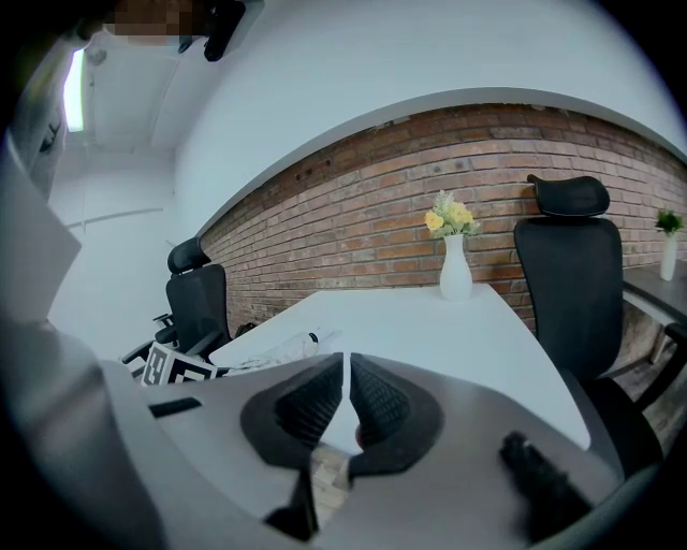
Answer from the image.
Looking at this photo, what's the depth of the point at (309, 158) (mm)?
723 millimeters or so.

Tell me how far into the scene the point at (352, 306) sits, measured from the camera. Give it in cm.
The camera is 60.5 centimeters from the point at (352, 306).

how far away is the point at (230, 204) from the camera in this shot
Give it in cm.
98.5 centimeters or so.

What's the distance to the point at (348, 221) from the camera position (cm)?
72.5 centimeters or so.

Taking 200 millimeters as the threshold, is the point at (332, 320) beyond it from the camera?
Yes.

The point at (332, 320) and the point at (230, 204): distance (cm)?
approx 113.7 centimeters

